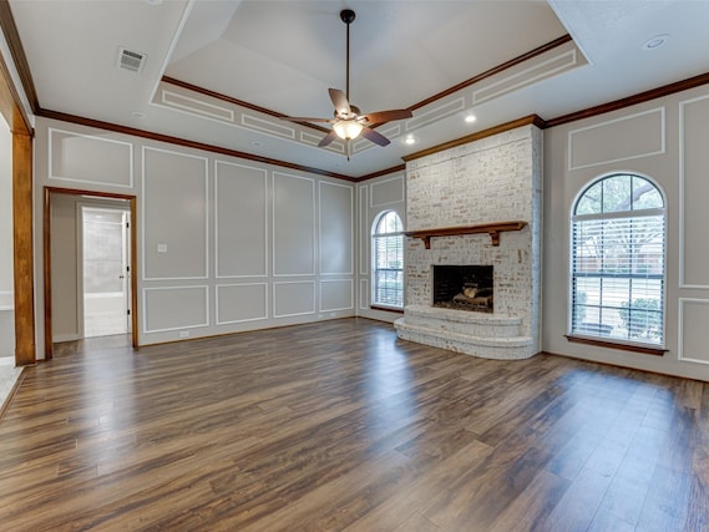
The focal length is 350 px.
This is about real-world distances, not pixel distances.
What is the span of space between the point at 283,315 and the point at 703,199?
6.21m

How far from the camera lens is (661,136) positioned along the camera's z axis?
12.3ft

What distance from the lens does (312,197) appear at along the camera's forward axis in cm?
715

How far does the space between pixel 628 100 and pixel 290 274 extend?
574 centimetres

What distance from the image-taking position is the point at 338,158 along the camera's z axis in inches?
253

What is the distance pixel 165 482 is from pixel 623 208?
5.16 metres

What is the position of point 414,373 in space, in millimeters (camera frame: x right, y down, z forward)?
(692, 1229, 3951)

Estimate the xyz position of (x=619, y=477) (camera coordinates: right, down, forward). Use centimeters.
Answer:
(159, 127, 202)

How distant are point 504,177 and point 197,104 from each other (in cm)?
427

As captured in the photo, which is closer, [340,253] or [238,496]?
[238,496]

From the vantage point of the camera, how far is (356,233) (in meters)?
7.87

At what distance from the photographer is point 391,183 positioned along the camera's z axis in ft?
23.2

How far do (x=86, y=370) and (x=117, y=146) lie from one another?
3.08 m

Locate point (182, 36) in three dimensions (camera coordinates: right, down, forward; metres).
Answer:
(-1.67, -2.23, 3.46)

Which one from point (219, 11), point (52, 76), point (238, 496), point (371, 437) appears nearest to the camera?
point (238, 496)

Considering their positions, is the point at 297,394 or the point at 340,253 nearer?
the point at 297,394

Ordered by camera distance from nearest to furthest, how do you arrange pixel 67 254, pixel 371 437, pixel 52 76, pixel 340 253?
pixel 371 437
pixel 52 76
pixel 67 254
pixel 340 253

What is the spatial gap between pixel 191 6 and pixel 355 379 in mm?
3602

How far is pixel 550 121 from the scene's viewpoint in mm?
4595

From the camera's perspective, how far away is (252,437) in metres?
2.58

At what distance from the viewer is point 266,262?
6547 mm

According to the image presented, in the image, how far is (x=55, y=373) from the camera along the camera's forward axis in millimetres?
4072

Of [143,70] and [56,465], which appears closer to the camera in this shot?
[56,465]
